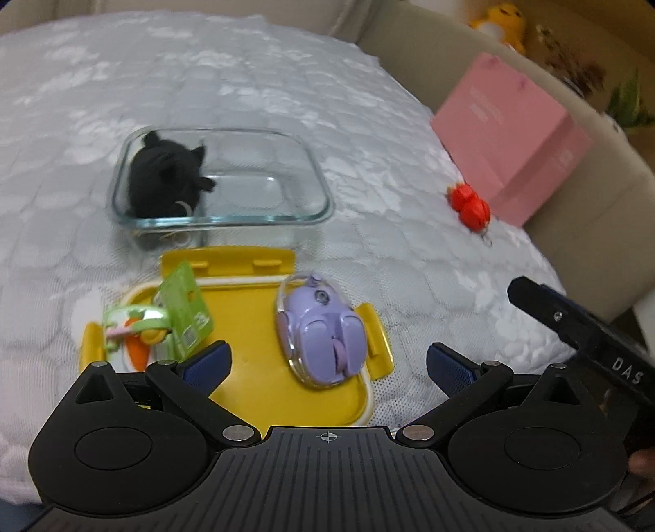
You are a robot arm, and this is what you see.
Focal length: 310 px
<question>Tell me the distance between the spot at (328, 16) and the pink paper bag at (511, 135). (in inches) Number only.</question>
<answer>72.7</answer>
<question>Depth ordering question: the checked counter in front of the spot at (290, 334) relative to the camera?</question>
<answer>checked counter not found</answer>
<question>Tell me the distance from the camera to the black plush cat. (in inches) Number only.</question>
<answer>8.1</answer>
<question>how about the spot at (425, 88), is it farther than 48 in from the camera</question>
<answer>nope</answer>
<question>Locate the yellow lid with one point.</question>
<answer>(245, 320)</answer>
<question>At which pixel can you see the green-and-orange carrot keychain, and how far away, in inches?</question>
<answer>(164, 323), 5.7 in</answer>
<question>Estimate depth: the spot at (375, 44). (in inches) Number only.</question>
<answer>42.9</answer>
